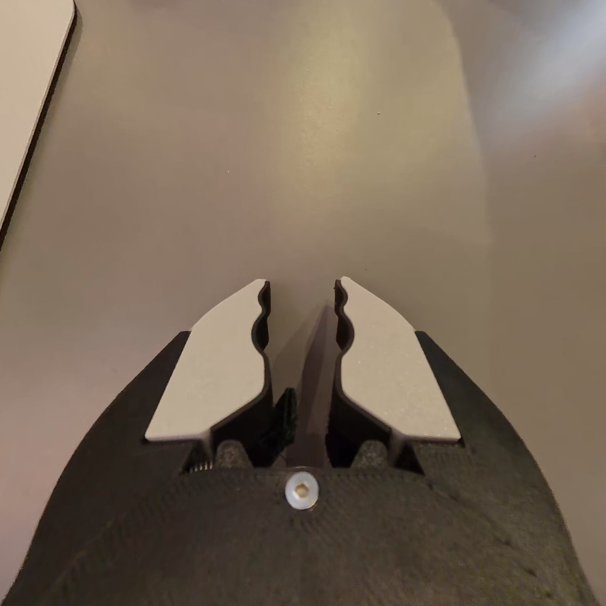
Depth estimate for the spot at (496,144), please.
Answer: Around 19.8 cm
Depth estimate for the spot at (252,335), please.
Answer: Around 9.1 cm
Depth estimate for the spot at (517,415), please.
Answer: Around 16.1 cm
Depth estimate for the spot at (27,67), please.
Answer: Around 14.1 cm
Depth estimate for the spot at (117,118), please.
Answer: Around 14.9 cm
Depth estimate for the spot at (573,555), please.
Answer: Around 4.5 cm
